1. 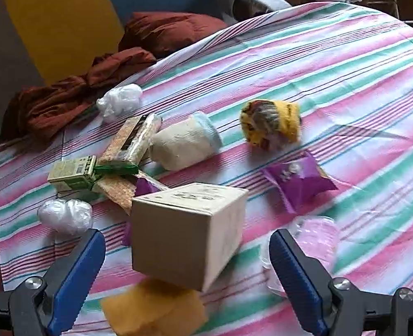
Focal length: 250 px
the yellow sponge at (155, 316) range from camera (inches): 5.4
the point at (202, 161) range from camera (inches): 11.4
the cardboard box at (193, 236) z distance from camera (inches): 5.3
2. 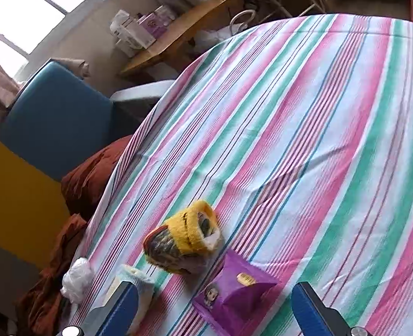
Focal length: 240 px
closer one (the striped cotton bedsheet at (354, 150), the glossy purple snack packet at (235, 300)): glossy purple snack packet
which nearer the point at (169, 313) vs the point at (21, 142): point at (169, 313)
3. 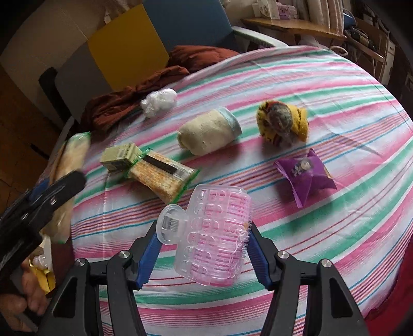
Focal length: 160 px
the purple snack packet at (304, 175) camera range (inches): 5.0
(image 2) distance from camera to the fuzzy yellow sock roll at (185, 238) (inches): 7.6
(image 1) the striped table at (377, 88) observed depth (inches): 11.4
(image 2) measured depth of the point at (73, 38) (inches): 38.0
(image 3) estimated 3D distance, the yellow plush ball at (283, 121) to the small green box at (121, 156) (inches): 8.8
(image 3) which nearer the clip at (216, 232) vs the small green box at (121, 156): clip
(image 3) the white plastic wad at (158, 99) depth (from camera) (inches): 10.5
